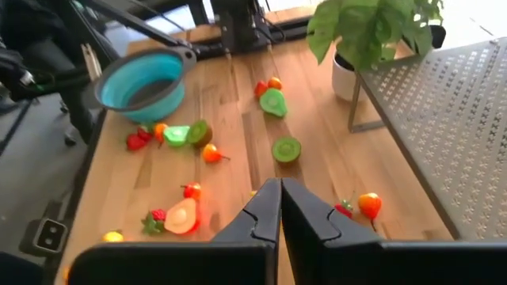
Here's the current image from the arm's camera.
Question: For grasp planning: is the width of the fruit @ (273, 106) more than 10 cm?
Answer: No.

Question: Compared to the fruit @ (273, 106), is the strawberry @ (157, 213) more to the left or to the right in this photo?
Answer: Left.

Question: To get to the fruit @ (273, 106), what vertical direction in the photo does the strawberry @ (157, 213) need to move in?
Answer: Up.

